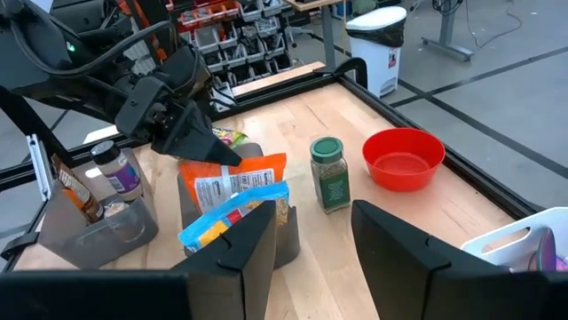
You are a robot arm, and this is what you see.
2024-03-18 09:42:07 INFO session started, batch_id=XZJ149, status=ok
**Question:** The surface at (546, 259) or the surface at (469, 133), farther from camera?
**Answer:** The surface at (469, 133)

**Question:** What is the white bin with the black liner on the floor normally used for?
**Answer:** It's normally used for collecting trash.

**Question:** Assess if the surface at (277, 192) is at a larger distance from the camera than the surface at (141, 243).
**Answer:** No

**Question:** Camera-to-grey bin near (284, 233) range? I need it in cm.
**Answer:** 34.7 centimetres

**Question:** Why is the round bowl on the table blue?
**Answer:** It's actually red, not blue.

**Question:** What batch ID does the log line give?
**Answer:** XZJ149

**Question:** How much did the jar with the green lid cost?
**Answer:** I can't tell from the photo.

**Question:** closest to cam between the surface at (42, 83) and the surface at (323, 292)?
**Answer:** The surface at (42, 83)

